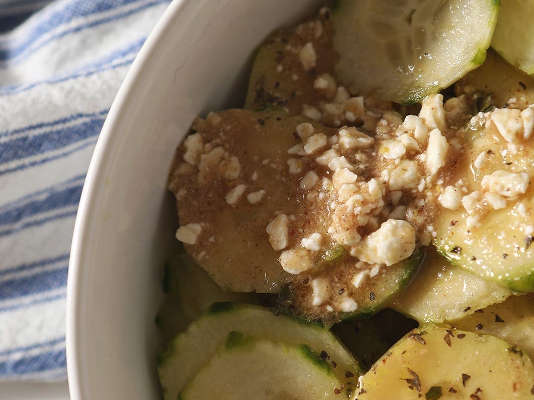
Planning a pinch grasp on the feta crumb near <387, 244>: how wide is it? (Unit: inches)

Looks like 0.4 in.

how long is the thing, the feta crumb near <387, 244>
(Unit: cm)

My estimate is 1.5 cm.

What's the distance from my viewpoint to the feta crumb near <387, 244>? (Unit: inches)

Approximately 10.3 in.

